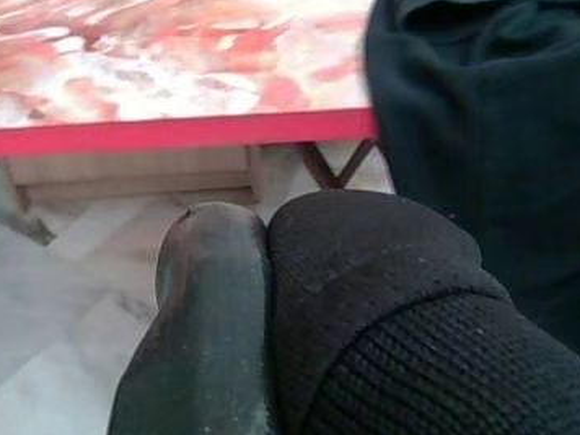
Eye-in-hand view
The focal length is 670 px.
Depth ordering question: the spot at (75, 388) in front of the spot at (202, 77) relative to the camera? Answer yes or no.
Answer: No
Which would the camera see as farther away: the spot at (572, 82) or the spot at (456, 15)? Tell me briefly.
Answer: Probably the spot at (456, 15).
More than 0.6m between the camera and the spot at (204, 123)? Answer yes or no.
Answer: No
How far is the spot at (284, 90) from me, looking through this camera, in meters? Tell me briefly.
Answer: 0.352m, roughly.
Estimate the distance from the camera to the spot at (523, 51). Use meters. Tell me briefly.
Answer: 0.318m or so.
